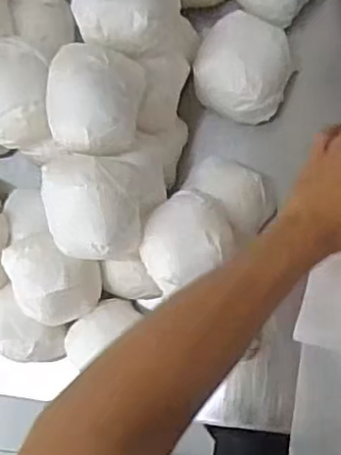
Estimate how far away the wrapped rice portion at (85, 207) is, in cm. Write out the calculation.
Endpoints: (92, 156), (92, 260)
Real span ≈ 8.7 cm
Span in the image = 260 − 156 = 104 px
Focal length ≈ 630 px
Distance = focal length × real span / span in the image = 630 × 8.7 / 104 = 52.7 cm
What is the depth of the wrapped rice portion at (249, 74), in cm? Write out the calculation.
Endpoints: (266, 21), (221, 115)
Real span ≈ 9.4 cm
Span in the image = √((266 − 221)² + (115 − 21)²) = 104 px
Distance = focal length × real span / span in the image = 630 × 9.4 / 104 = 56.9 cm
